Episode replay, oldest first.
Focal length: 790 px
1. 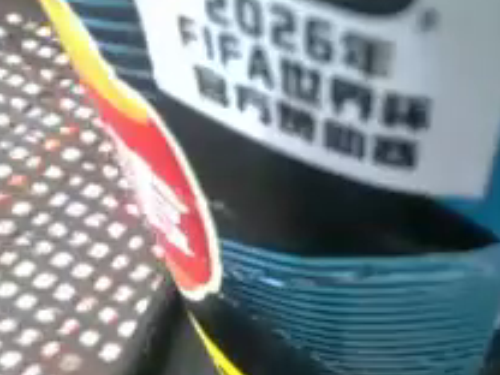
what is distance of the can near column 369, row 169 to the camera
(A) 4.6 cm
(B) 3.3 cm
A
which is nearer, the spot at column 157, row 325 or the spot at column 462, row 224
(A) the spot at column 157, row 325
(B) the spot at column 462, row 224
B
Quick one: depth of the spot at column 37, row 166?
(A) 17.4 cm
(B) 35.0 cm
B
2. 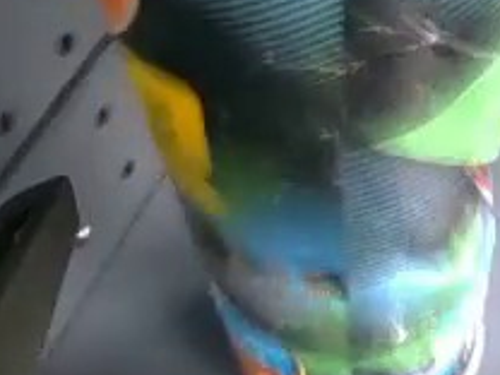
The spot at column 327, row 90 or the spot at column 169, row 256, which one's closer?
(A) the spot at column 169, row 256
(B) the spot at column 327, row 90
B
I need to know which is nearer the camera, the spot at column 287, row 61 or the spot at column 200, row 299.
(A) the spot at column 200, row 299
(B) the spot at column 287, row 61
B
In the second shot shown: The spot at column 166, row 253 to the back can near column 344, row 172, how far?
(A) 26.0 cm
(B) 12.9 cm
B
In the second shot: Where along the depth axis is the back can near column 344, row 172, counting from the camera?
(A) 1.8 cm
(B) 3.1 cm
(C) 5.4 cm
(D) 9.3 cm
D
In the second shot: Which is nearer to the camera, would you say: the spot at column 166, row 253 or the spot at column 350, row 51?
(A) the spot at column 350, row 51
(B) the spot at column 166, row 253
A
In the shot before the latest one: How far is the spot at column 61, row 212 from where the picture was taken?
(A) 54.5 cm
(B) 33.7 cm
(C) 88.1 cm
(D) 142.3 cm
B
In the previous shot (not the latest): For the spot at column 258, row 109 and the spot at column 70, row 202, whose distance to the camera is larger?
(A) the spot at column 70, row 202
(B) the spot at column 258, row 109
A
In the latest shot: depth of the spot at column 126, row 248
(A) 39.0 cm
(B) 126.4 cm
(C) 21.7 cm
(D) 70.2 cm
C
